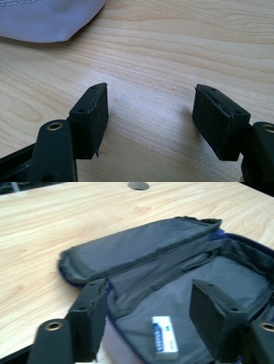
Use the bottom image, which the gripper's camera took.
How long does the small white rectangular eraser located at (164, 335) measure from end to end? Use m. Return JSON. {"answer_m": 0.040}
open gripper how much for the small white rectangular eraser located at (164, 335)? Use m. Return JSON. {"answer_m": 0.019}
